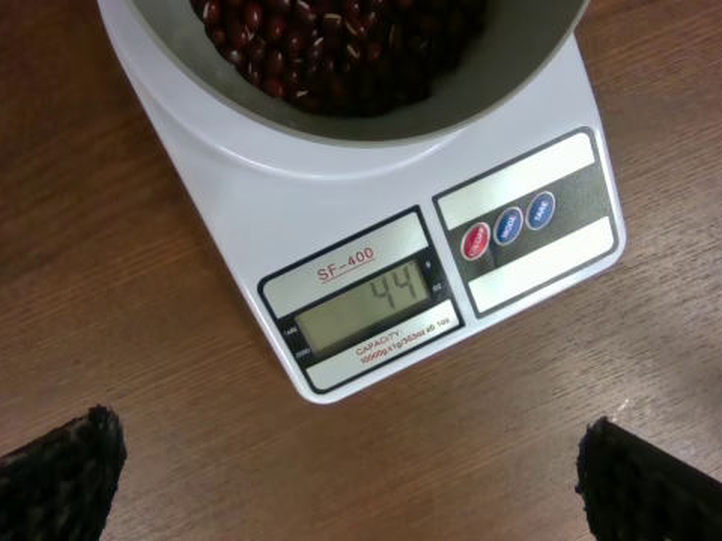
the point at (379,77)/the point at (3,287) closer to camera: The point at (379,77).
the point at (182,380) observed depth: 20.8 centimetres.
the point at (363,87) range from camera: 15.1 centimetres.
